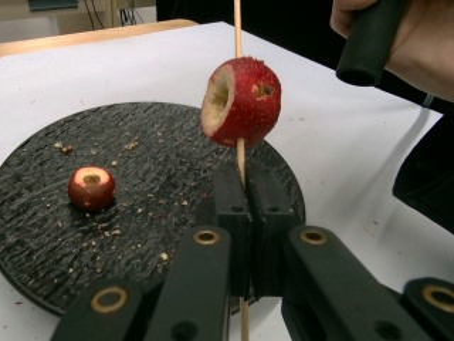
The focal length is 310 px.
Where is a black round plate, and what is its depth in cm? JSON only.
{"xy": [60, 246], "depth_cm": 17.5}
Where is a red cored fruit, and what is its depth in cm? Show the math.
Position in the image: (241, 98)
Edges: (241, 57), (241, 137)
Apparent span = 137 - 57 = 80 px
Physical span ≈ 2.3 cm
Depth = focal length * physical span / apparent span = 310 * 2.3 / 80 = 8.9 cm
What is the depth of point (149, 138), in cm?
26.8
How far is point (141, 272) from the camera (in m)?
0.174
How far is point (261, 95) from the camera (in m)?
0.084
